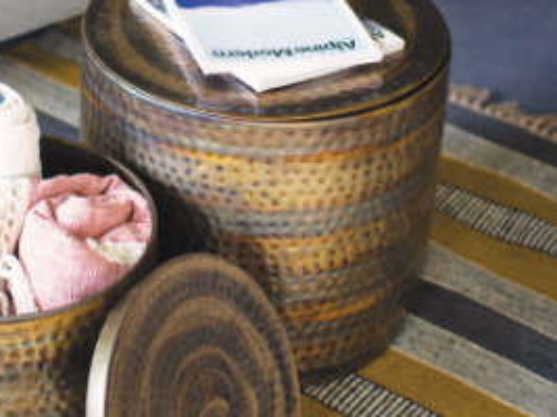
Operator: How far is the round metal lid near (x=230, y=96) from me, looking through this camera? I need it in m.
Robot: 2.17 m
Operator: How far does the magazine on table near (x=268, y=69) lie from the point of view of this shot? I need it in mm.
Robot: 2182 mm
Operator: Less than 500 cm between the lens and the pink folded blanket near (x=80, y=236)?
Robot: yes
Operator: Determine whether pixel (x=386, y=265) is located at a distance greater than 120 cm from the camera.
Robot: yes
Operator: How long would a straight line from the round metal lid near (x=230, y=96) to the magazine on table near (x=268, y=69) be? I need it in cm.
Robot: 6 cm
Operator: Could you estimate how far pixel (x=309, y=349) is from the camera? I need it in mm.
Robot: 2288 mm
